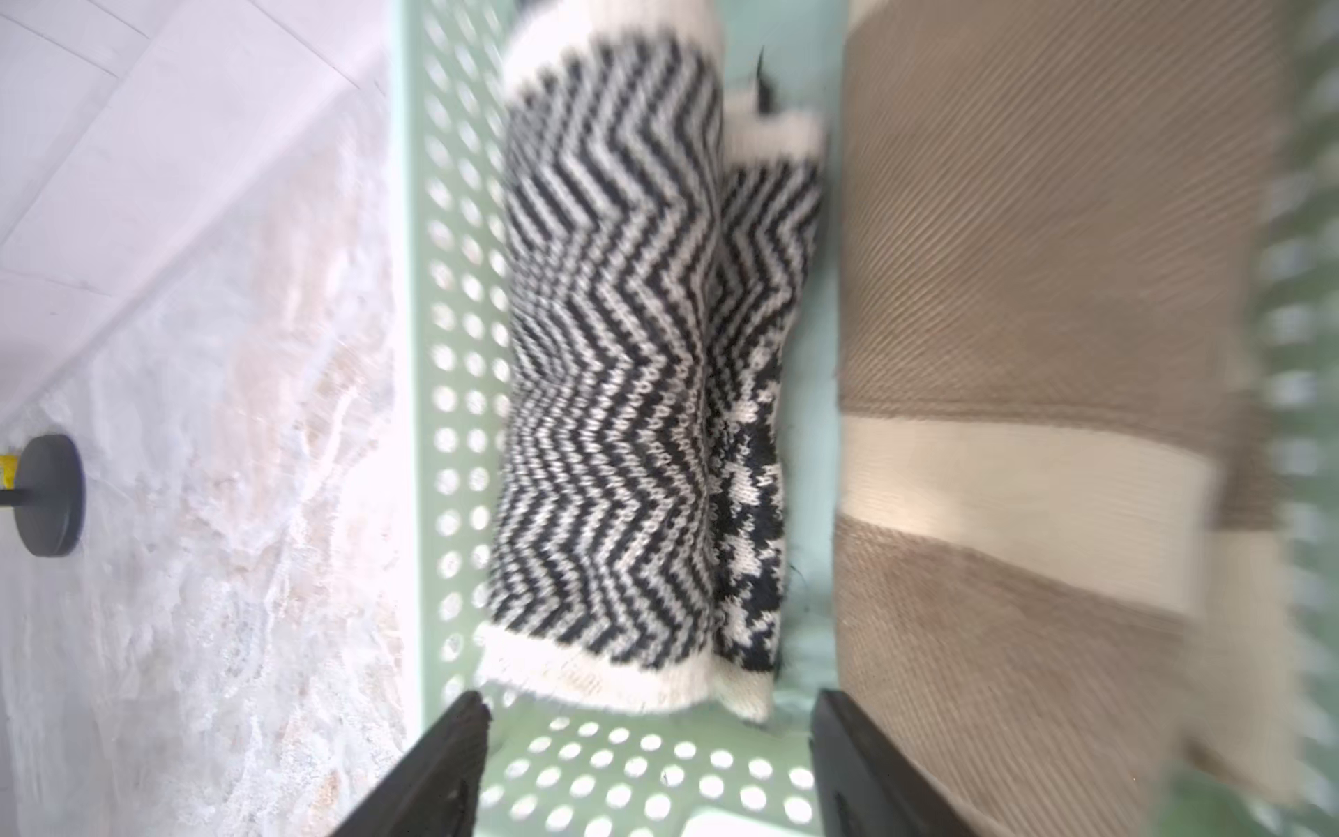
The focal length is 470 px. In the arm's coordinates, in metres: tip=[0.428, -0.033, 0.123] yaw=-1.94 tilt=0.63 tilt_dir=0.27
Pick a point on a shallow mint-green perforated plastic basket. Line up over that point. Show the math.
Shallow mint-green perforated plastic basket: at (593, 774)
Spot straight below the gripper: (757, 578)
Error right in the image ≈ -0.056 m
Error up in the image ≈ -0.068 m
Image right, in the arm's axes = (cos(yaw), sin(yaw)) = (cos(-1.94), sin(-1.94)) = (-0.361, -0.933)
Image up, in the arm's axes = (-sin(yaw), cos(yaw)) = (0.933, -0.361)
Move = error right × image right + error up × image up = -0.056 × (-0.361, -0.933) + (-0.068) × (0.933, -0.361) = (-0.043, 0.077) m
Goal = tip + move = (0.428, -0.033) + (-0.043, 0.077) = (0.385, 0.044) m
Length of the move = √((-0.043)² + 0.077²) = 0.088 m
Already lined up (within 0.02 m)? 0.088 ≥ 0.02, so no
